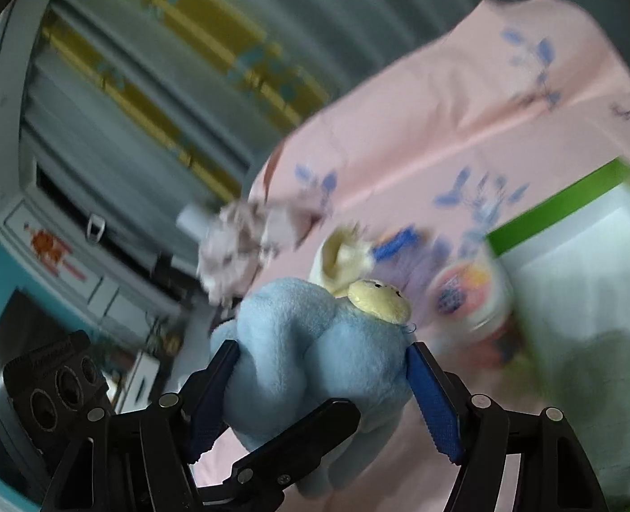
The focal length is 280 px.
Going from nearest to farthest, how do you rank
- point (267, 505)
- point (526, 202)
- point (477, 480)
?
point (477, 480), point (267, 505), point (526, 202)

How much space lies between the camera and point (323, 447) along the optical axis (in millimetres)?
85

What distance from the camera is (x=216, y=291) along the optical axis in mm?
725

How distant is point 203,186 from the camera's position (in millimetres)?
1284

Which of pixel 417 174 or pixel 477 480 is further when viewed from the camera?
pixel 417 174

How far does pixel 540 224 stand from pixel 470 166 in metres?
0.237

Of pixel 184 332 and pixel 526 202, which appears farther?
pixel 184 332

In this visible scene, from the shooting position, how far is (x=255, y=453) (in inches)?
3.08

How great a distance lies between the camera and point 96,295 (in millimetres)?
1807

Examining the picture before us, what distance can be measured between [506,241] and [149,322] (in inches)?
101.38

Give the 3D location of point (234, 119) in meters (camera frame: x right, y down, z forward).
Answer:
(-0.330, -0.558, 0.994)

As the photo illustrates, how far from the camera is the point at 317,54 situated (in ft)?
2.632

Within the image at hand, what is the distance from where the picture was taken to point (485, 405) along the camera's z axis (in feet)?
0.207

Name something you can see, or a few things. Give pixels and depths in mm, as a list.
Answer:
- green-rimmed box (551, 216): 197 mm
- pink-lidded tub (466, 293): 172 mm

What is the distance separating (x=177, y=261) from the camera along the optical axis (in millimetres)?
1351

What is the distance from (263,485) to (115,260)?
267.8cm

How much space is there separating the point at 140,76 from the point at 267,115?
0.626m

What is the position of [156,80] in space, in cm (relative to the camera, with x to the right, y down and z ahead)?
(-67.6, -75.6, 85.9)
